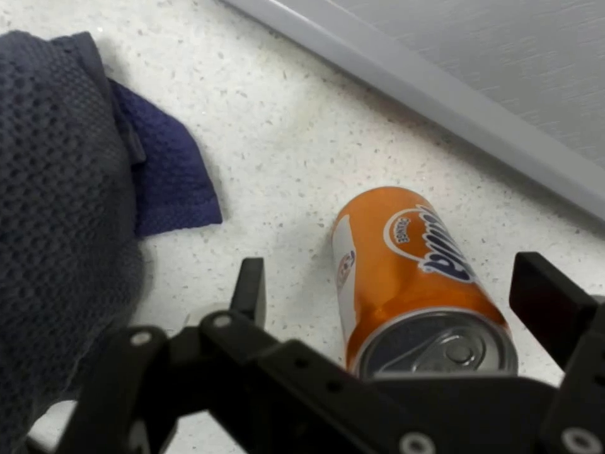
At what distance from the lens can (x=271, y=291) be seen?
261 mm

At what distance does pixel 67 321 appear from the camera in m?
0.186

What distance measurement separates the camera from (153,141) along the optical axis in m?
0.211

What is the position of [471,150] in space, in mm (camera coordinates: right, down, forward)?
(83, -37, 224)

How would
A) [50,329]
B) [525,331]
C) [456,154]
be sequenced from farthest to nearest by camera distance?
[525,331] > [456,154] > [50,329]

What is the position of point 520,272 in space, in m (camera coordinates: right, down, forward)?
(0.073, 0.015, 0.155)

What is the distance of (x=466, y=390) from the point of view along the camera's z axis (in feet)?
0.294

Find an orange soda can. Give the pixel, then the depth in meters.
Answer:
[392, 246], 0.176 meters

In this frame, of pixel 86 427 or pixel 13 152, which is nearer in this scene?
pixel 86 427

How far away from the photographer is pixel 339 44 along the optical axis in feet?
0.615

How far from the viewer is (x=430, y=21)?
7.75 inches

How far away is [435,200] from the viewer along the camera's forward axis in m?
0.236

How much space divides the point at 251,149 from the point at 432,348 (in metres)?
0.128

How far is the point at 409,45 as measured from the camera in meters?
0.201

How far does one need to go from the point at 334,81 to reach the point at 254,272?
108 millimetres

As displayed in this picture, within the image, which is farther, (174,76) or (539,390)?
(174,76)

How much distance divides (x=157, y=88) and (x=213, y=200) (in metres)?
0.057

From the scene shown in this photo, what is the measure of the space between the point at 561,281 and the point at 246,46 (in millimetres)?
155
